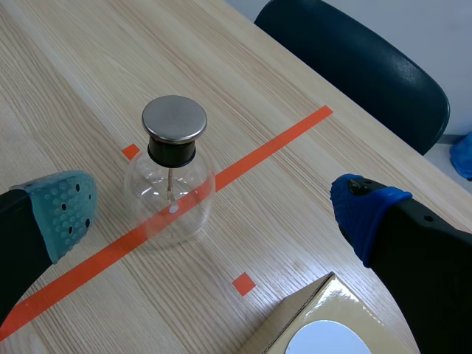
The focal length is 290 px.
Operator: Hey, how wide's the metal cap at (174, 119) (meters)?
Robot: 0.048
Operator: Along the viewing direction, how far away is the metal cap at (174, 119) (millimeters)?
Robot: 220
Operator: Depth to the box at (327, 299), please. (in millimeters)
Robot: 218
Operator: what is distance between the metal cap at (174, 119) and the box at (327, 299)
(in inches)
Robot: 7.1
